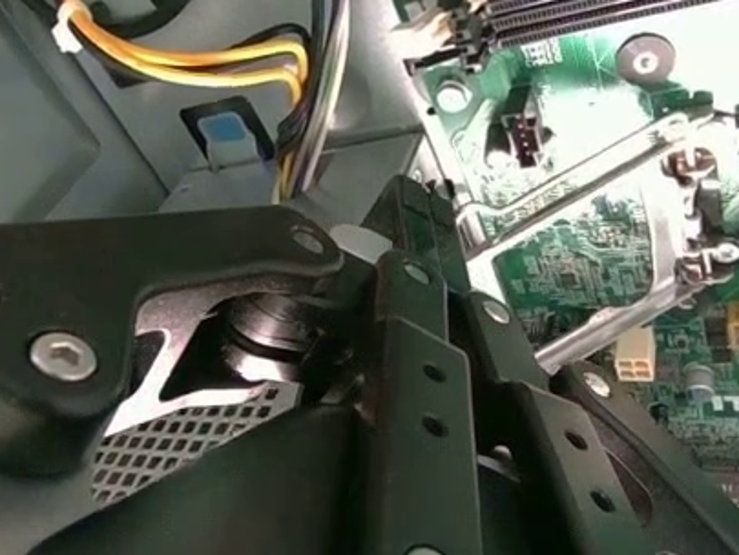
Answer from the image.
Q1. depth from camera for the surface at 573,457
A1. ~3.5 inches

Q2. Give the range difference of the surface at 728,450 relative to the surface at 369,234.
A2. ~4.0 inches

Q3. camera distance: the surface at 533,550 less than the surface at 333,307? Return a boolean.
A3. True

